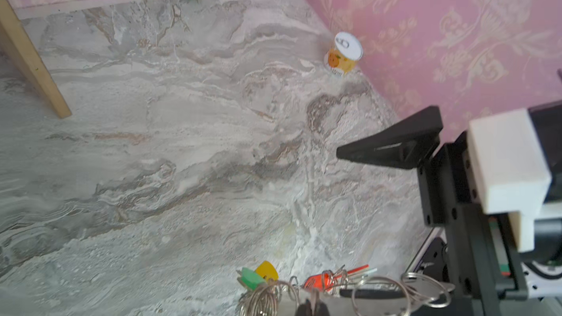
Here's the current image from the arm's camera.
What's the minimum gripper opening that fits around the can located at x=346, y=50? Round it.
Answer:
approx. 7 cm
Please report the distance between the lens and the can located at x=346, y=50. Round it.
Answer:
approx. 61 cm
